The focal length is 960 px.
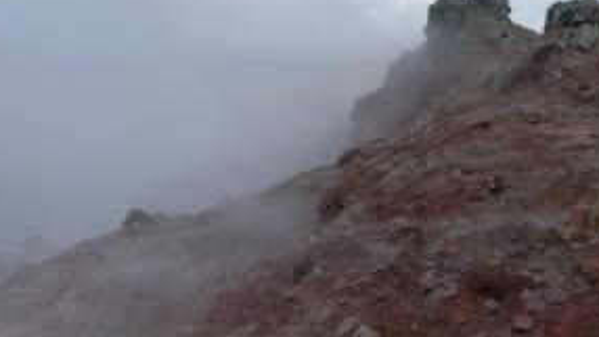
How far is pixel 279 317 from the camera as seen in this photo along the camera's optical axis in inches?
729

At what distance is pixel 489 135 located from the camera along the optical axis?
2236 cm

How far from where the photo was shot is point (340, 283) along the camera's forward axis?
18.5 meters

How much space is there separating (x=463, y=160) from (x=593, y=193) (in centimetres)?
390

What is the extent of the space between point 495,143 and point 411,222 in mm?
3586

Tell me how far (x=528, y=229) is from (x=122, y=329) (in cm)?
1014

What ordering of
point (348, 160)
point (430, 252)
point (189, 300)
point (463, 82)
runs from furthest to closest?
point (463, 82)
point (348, 160)
point (189, 300)
point (430, 252)

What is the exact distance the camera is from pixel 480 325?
51.8ft

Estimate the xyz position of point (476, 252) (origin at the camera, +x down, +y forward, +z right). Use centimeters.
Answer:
(155, 1750, 327)

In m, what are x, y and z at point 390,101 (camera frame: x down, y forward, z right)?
(-2.96, 42.02, 4.04)

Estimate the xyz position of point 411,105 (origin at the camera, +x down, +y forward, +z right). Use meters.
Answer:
(-2.56, 38.64, 4.57)

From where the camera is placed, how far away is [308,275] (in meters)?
19.5

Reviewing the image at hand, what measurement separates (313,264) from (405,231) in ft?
6.95

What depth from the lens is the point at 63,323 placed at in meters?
24.1

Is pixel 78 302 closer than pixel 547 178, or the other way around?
pixel 547 178

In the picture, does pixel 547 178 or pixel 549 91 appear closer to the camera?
pixel 547 178

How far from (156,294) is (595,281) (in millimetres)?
11504

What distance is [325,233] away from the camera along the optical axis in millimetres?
21205

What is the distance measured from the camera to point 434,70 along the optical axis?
39690mm

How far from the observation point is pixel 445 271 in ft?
56.8

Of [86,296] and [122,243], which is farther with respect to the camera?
[122,243]

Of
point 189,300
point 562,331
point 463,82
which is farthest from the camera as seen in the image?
point 463,82

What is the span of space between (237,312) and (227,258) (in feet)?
12.9
